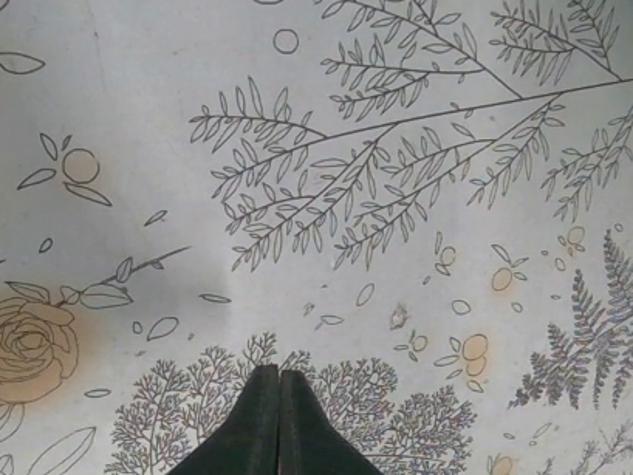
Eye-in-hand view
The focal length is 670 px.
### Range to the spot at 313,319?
Depth: 7 inches.

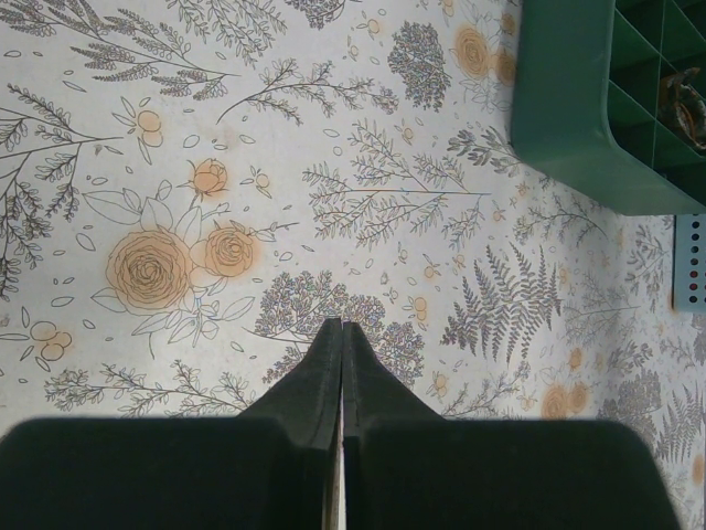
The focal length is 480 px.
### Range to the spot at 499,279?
Depth: 15 inches.

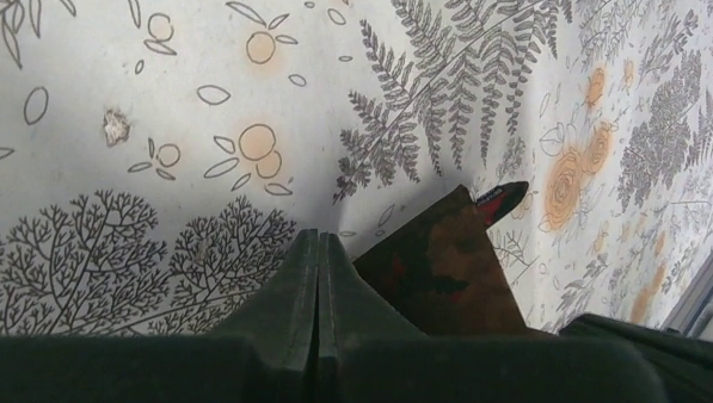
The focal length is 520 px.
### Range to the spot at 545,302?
Depth: 11 inches.

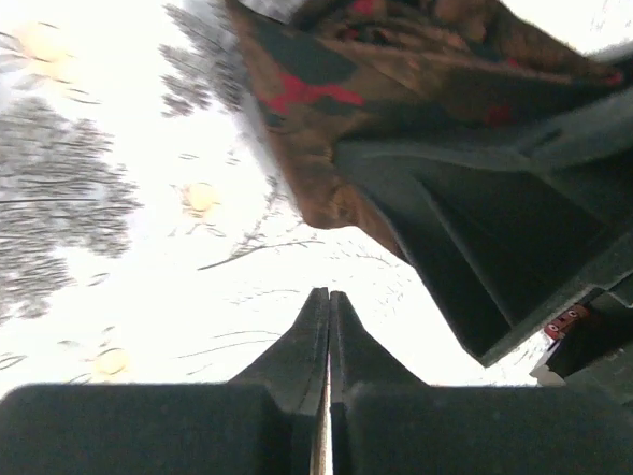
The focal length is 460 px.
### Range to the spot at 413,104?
Depth: 5 inches.

